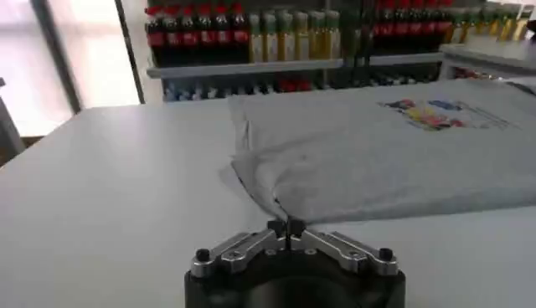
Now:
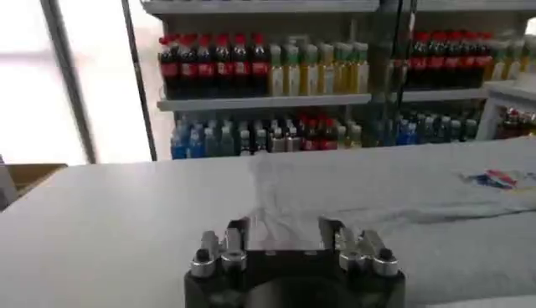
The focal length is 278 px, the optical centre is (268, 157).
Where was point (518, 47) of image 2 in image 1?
[475, 13]
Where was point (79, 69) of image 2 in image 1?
[65, 42]
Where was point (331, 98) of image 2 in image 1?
[307, 63]
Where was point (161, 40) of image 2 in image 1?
[146, 11]
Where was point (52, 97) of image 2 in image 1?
[40, 70]
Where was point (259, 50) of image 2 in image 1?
[239, 19]
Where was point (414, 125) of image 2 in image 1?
hidden
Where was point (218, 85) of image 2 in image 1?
[202, 53]
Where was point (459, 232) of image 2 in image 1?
[362, 130]
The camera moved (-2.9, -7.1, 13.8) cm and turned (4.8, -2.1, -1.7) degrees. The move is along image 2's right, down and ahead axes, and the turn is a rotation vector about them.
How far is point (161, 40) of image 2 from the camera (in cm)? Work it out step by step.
In image 1: (146, 11)
Lens distortion: small
Without the rotation = (146, 11) rotated by (-4.8, 2.1, 1.7) degrees = (166, 38)
Disparity in x = 166 − 161 = 5 px, too small to triangulate
Depth ≈ 104.5 cm
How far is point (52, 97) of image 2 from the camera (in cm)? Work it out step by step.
In image 1: (40, 70)
Lens distortion: small
Without the rotation = (40, 70) rotated by (-4.8, 2.1, 1.7) degrees = (64, 91)
Disparity in x = 64 − 52 = 12 px
Pixels from centre = 64 − 268 = -204 px
Depth = (focal length × move right − pixels from centre × move ahead) ÷ disparity = (278 × (-2.9) − (-204) × 13.8) ÷ 12 = (-806.2 − (-2815.2)) ÷ 12 = 2009 ÷ 12 = 167.4 cm
